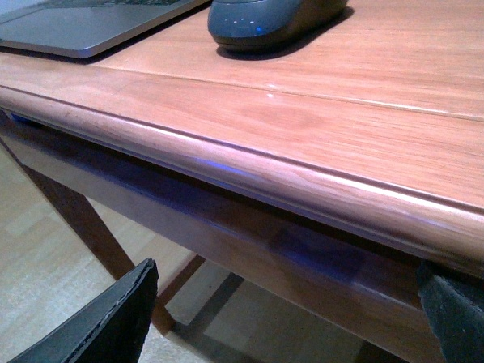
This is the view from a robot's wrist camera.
### How far in the gripper's pointing direction does the mouse located at [272, 19] lie beyond the fingertips?
11.9 cm.

### In the wrist cam view, is the mouse located at [272, 19] up or down from where the gripper points, and by how much?
Up: 6.7 cm.

